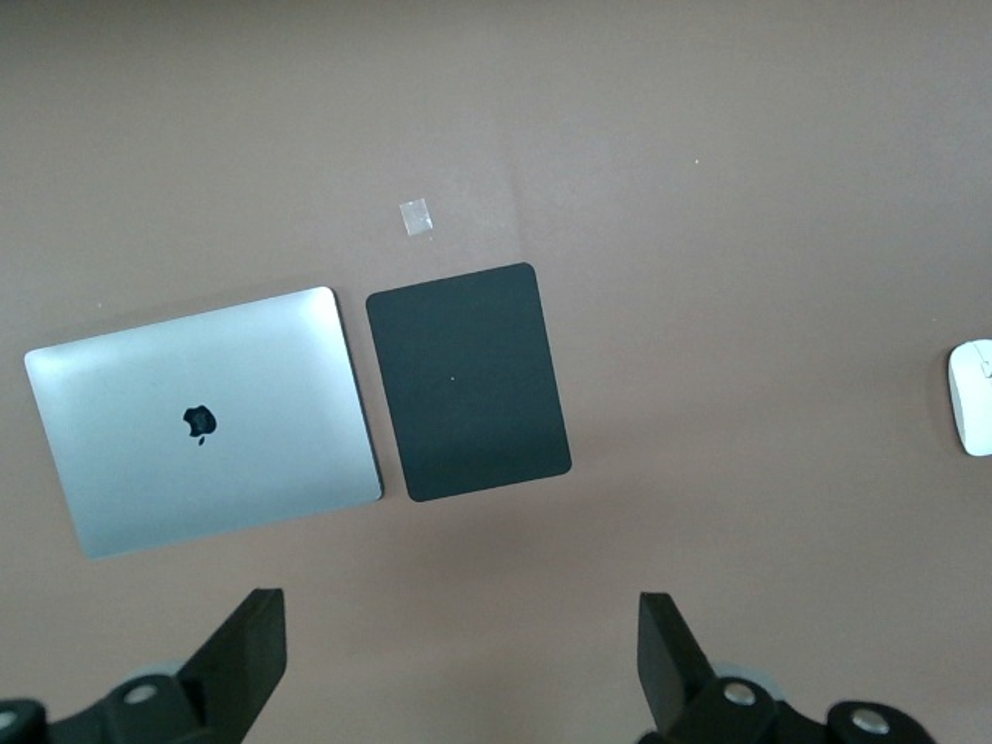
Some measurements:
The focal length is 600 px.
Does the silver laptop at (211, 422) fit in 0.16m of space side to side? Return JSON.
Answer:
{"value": false}
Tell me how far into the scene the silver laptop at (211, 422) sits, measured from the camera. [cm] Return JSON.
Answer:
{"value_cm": 57.5}
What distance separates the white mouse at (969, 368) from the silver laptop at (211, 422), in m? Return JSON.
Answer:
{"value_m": 0.723}
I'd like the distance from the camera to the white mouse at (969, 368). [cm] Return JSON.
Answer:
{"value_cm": 56.3}
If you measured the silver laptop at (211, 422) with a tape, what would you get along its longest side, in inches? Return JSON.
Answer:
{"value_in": 12.1}
